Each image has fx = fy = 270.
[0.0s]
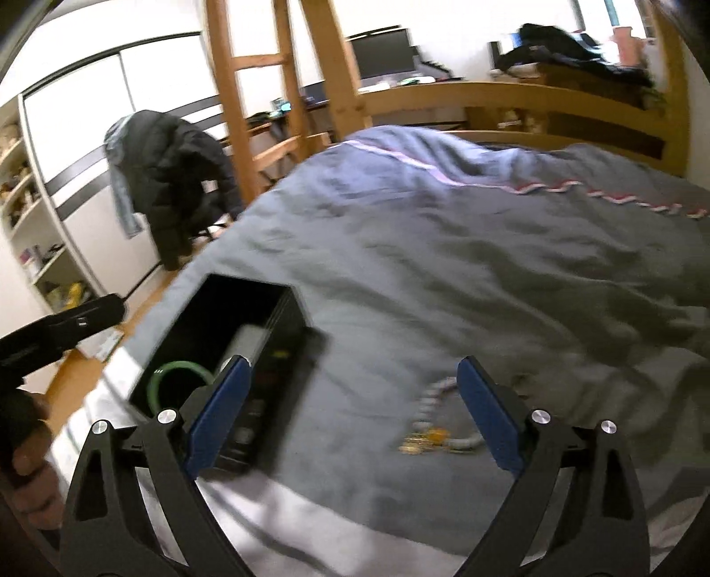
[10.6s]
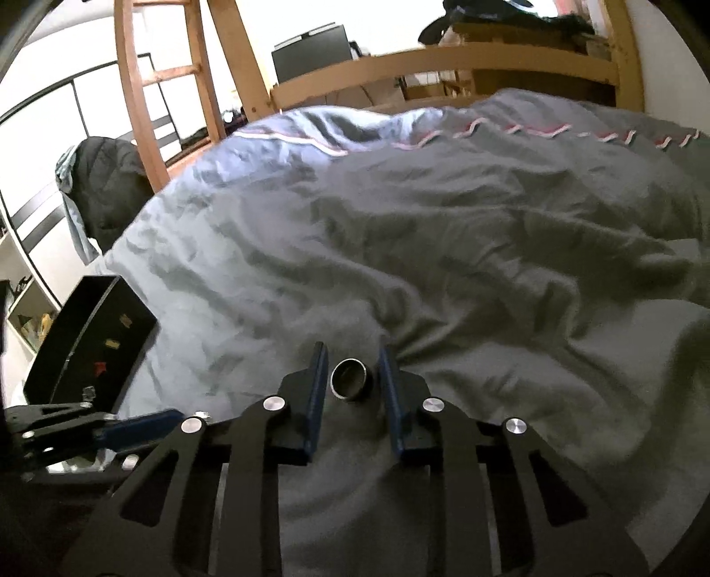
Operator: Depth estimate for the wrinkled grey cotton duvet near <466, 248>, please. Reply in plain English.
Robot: Judging by eye, the wrinkled grey cotton duvet near <466, 248> is 14.4 cm from the camera.
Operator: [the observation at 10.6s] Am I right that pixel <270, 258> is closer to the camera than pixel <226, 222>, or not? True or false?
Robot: True.
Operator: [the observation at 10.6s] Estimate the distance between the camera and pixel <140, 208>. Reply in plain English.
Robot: From the lens, pixel <140, 208> is about 96.7 cm away.
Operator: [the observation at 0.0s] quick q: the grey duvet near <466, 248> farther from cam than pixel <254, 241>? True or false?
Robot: False.
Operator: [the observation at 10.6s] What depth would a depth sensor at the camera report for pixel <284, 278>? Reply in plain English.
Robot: The camera sees pixel <284, 278> at a depth of 19.3 cm.
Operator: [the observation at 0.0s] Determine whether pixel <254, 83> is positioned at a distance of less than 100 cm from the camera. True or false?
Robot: False.
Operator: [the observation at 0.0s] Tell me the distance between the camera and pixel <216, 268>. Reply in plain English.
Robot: Looking through the camera, pixel <216, 268> is about 33.9 cm away.
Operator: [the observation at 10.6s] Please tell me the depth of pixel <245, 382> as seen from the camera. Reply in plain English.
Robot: The depth of pixel <245, 382> is 14.7 cm.
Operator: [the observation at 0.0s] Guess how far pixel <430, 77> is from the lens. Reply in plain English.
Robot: The range from the camera to pixel <430, 77> is 119.6 cm.
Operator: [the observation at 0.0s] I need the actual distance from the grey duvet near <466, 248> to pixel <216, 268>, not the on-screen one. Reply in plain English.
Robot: The estimated distance from pixel <216, 268> to the grey duvet near <466, 248> is 31.9 cm.
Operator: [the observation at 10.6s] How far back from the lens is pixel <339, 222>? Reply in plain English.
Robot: Relative to the camera, pixel <339, 222> sits at a depth of 20.6 cm.
